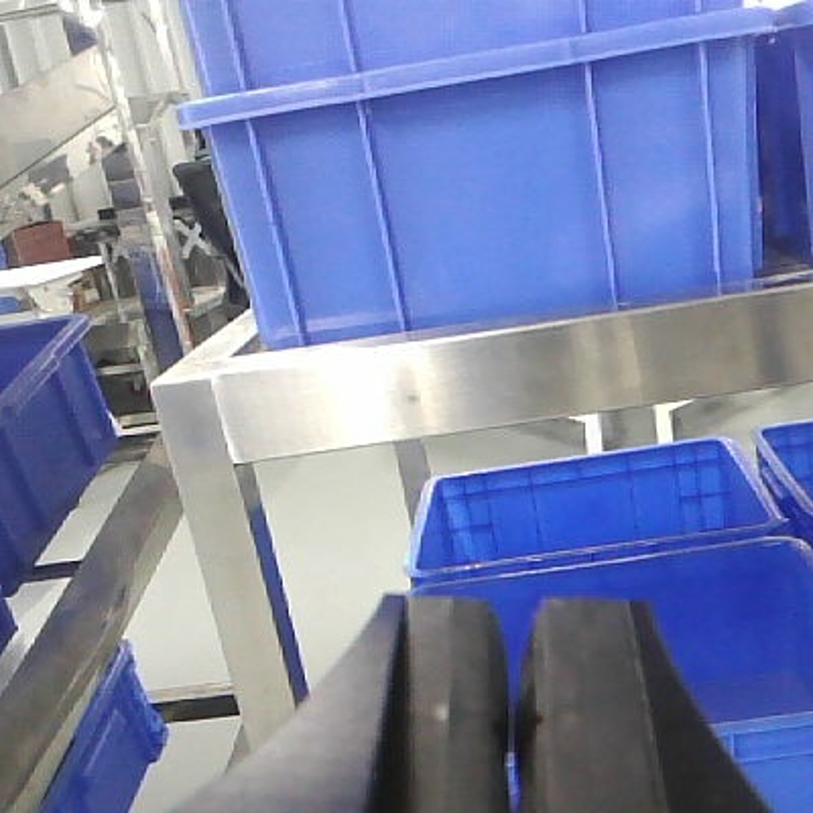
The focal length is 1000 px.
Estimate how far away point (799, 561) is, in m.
1.047
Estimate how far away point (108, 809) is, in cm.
115.1
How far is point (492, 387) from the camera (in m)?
0.585
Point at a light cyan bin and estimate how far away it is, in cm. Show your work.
Pixel: (452, 163)
Opposite edges: (218, 173), (757, 173)
Size in the image = 757 - 218 = 539 px
True size ~ 32.2 cm
Distance = focal length * true size / size in the image = 1000 * 32.2 / 539 = 59.7 cm
